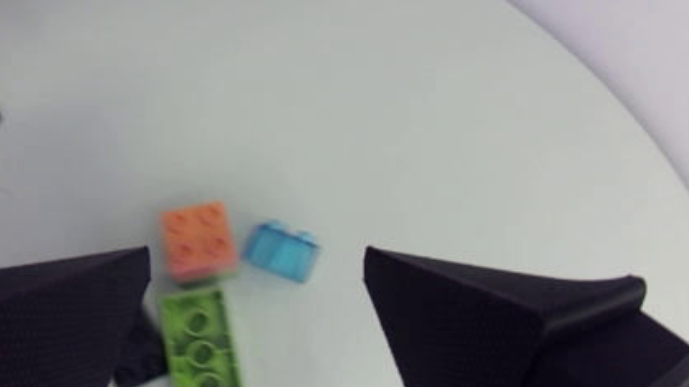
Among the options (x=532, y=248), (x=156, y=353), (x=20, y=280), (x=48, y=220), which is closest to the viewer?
(x=20, y=280)

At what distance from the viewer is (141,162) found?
0.702 ft

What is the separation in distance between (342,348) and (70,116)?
0.242m

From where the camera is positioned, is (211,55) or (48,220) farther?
(211,55)

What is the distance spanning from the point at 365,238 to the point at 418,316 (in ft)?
0.448

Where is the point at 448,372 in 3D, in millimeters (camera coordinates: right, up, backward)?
(25, -40, -77)

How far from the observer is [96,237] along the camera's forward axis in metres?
0.185

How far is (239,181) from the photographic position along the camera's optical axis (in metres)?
0.225

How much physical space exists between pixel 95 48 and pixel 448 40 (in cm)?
32.8

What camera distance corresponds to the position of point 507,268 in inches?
9.41

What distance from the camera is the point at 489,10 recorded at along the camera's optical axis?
0.395 metres

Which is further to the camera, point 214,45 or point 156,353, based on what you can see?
point 214,45

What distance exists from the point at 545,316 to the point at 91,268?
0.289ft

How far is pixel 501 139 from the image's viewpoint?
29.2cm

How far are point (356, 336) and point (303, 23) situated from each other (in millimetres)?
257

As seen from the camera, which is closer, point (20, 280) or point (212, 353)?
point (20, 280)

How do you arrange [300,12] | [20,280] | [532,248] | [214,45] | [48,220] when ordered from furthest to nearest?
[300,12]
[214,45]
[532,248]
[48,220]
[20,280]

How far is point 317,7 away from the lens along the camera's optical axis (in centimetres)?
32.5

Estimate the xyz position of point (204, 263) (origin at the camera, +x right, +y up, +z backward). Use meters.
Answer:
(-0.061, -0.032, -0.159)

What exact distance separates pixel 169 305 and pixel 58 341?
11.4 cm

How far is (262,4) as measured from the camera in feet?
1.031

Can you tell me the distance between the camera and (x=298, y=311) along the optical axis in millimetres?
198

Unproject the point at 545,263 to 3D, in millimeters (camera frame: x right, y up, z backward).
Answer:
(151, -53, -248)
